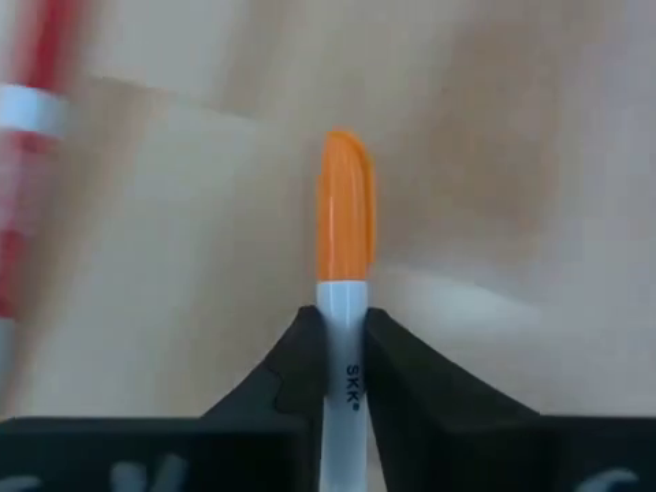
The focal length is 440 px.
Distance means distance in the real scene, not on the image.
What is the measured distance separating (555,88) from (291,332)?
0.104 metres

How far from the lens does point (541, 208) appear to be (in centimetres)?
12.6

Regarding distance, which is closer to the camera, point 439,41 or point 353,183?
point 353,183

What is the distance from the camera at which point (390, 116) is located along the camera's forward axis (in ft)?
0.419

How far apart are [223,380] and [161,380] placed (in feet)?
0.055

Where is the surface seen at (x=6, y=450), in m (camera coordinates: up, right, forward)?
(-0.017, -0.026, 0.034)

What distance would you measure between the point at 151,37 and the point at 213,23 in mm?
19

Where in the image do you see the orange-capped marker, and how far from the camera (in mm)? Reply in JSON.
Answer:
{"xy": [343, 274], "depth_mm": 104}

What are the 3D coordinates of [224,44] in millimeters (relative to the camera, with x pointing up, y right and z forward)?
(59, -30, 129)

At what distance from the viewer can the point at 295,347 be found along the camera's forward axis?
0.270ft

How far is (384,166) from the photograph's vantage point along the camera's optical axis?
0.414ft

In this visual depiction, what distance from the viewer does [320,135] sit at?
127 mm

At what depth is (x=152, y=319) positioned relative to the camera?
0.119 metres

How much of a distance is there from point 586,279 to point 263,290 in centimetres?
8.8

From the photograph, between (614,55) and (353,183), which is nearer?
(353,183)

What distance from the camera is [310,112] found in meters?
0.127

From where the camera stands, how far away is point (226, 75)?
12.8cm
